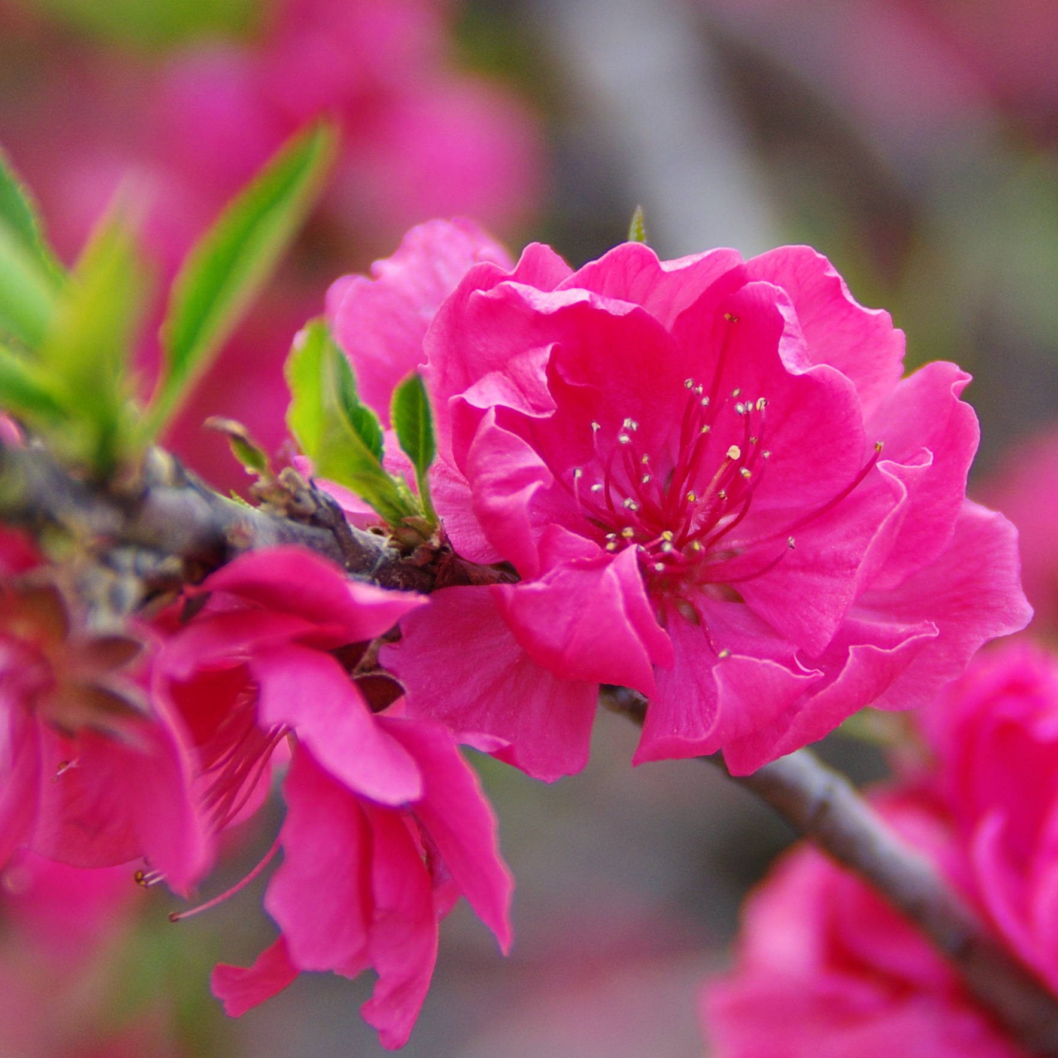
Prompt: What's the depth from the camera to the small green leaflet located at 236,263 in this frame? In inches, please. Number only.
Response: 3.6

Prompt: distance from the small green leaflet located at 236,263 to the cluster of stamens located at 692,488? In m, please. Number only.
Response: 0.042

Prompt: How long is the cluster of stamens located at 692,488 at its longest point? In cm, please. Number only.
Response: 2.3

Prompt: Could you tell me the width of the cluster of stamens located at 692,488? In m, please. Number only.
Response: 0.016

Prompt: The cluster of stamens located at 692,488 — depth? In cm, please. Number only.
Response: 11.7

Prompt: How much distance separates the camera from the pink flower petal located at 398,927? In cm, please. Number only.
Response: 9.8

